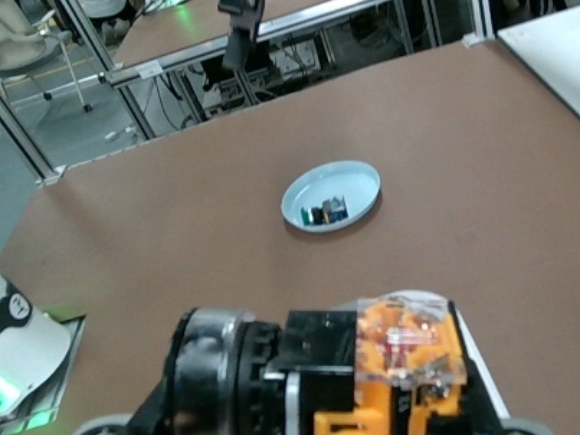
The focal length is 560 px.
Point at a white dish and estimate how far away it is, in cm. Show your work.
Location: (350, 179)
Endpoints: (281, 207), (378, 187)
Apparent span = √((378 − 281)² + (207 − 187)²) = 99 px
Physical span ≈ 17.9 cm
Depth = focal length × physical span / apparent span = 560 × 17.9 / 99 = 101.3 cm
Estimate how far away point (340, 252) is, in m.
0.907
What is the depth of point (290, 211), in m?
1.004
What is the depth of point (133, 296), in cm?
94.9
